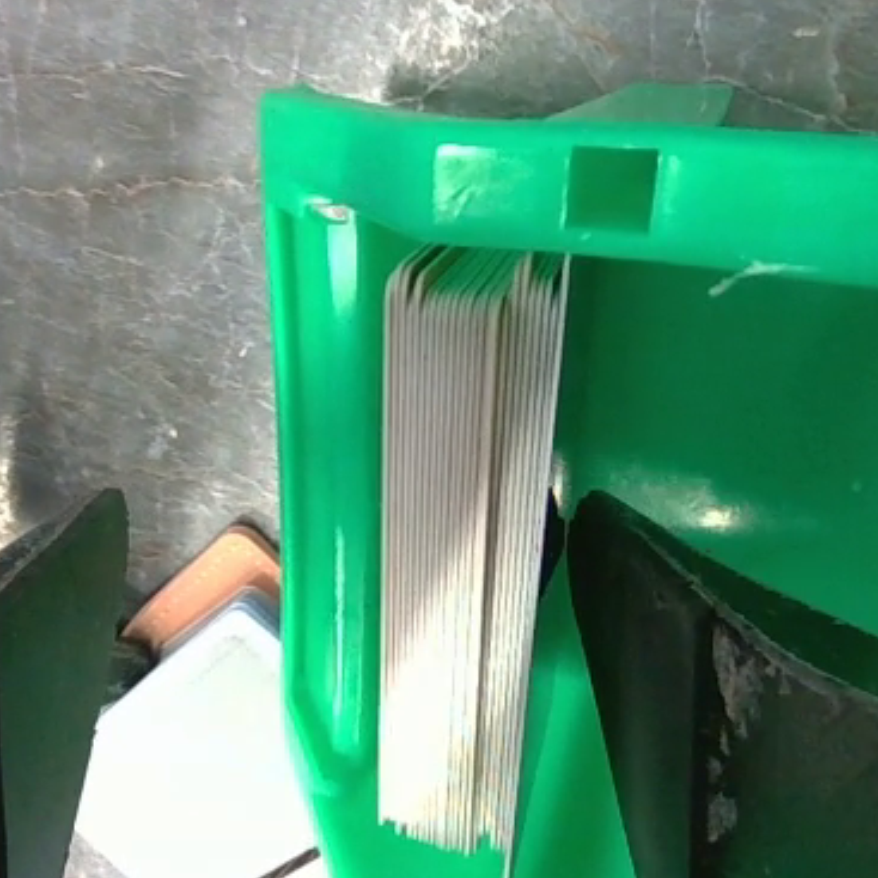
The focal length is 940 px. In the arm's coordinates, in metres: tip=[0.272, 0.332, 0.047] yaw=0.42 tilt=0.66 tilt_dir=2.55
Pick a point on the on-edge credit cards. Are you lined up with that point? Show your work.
On-edge credit cards: at (470, 546)
Going straight down, the gripper lands at: (412, 439)
Offset right in the picture ≈ 0.028 m
Offset up in the picture ≈ 0.013 m (measured parallel to the ground, though from here the point appears below the landing spot)
Picture right, in the arm's axes = (cos(yaw), sin(yaw)) = (cos(0.42), sin(0.42)) = (0.913, 0.408)
Picture up, in the arm's axes = (-sin(yaw), cos(yaw)) = (-0.408, 0.913)
Move = offset right × picture right + offset up × picture up = 0.028 × (0.913, 0.408) + 0.013 × (-0.408, 0.913) = (0.020, 0.023) m
Goal = tip + move = (0.272, 0.332) + (0.020, 0.023) = (0.292, 0.355) m
Distance to move = √(0.020² + 0.023²) = 0.030 m
Lined up (within 0.02 m)? 0.030 ≥ 0.02, so no
